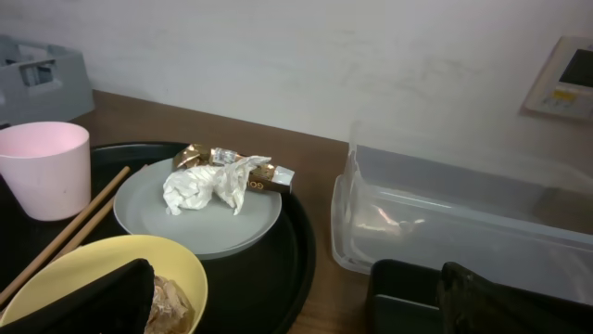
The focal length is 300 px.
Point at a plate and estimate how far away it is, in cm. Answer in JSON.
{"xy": [217, 233], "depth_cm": 33.2}
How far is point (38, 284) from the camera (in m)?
0.207
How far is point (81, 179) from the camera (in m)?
0.307
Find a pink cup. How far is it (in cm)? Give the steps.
Position in the image: (44, 147)
Edges: (45, 122), (45, 220)
Span in pixels = 220 - 122 = 98 px
Real span ~ 10.2 cm
Depth = focal length * real span / span in pixels = 300 * 10.2 / 98 = 31.2 cm
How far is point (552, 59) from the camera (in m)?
0.492
